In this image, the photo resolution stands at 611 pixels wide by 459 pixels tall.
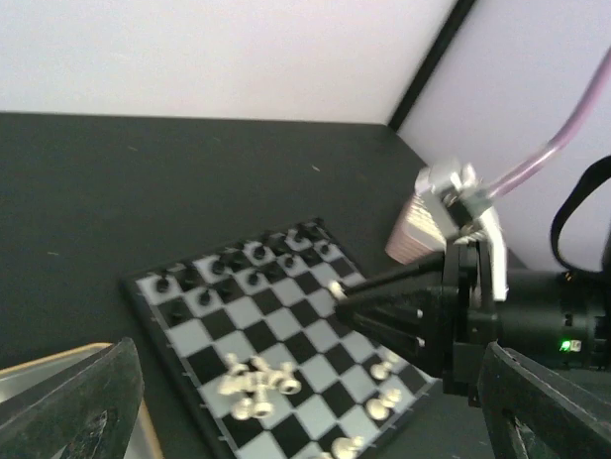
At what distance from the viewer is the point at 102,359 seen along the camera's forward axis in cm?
8.0

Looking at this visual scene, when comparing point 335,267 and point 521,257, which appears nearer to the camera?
point 335,267

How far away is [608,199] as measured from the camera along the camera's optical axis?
0.645 m

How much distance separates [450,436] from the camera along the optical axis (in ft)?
1.363

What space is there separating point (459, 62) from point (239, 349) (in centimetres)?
76.8

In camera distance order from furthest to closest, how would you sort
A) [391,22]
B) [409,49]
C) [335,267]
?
1. [409,49]
2. [391,22]
3. [335,267]

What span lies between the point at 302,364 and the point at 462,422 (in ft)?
0.663

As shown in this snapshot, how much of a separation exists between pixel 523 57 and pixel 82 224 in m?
0.794

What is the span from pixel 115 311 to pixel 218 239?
0.499ft

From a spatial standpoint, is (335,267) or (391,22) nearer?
(335,267)

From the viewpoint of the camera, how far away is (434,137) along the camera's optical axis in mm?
907

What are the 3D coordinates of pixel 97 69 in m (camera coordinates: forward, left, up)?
(0.573, 0.307, 0.236)

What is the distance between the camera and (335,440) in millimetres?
354

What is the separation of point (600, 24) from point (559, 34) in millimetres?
61

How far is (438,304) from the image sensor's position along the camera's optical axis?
22.0cm

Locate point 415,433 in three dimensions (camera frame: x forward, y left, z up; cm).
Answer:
(40.3, -11.6, -21.5)

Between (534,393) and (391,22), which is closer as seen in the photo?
(534,393)

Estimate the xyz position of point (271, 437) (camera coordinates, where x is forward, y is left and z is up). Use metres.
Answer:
(0.337, 0.030, -0.182)

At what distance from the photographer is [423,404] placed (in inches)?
16.28

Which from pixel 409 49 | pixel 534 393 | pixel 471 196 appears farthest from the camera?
pixel 409 49

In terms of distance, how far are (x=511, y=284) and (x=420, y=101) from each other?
79.6 centimetres

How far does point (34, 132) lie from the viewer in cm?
51.4

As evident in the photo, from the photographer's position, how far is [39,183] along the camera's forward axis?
1.503ft
